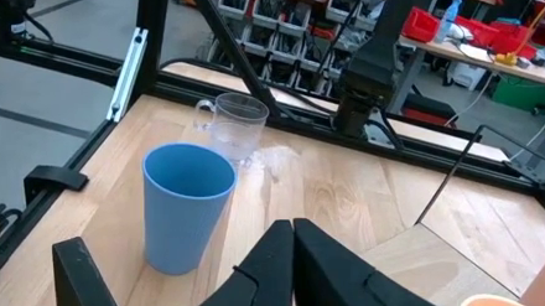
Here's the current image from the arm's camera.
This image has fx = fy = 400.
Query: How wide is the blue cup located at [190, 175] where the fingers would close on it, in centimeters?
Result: I'd put it at 6.7 cm.
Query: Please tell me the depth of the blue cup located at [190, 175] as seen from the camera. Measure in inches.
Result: The camera is 15.2 in from the blue cup located at [190, 175].
